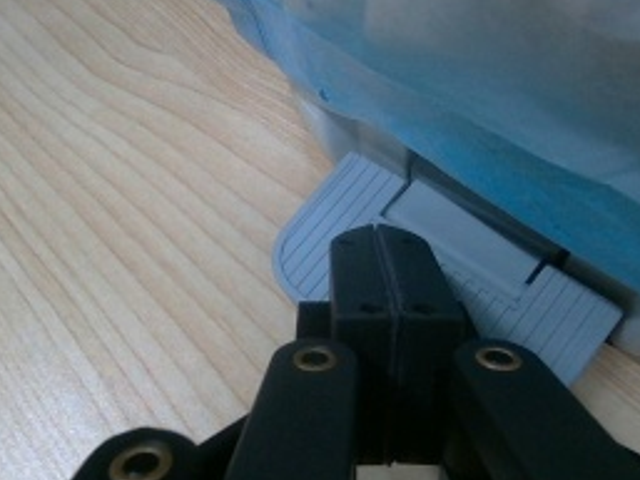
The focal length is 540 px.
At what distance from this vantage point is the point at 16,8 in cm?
20.8

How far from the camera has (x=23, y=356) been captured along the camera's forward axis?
12.8cm

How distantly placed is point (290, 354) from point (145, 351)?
64 mm

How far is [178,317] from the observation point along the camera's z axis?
0.426 ft

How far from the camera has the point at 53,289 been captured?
138mm

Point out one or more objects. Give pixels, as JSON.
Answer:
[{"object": "grey foot pedal", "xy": [354, 220]}]

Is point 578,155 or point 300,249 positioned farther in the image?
point 300,249

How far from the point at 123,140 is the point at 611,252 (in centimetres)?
13.5

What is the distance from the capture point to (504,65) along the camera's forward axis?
69mm

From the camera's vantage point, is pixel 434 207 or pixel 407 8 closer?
pixel 407 8

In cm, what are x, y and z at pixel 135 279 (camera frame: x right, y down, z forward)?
(-4.7, 1.0, 13.7)

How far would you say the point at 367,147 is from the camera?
12.7 centimetres

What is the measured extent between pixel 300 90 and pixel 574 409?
92 mm

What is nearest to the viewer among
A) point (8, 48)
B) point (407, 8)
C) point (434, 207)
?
point (407, 8)

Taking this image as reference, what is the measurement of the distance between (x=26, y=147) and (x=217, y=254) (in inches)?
3.06

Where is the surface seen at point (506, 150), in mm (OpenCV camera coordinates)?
(29, -14, 84)

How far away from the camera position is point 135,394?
0.120 metres

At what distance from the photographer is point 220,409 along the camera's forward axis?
0.383ft
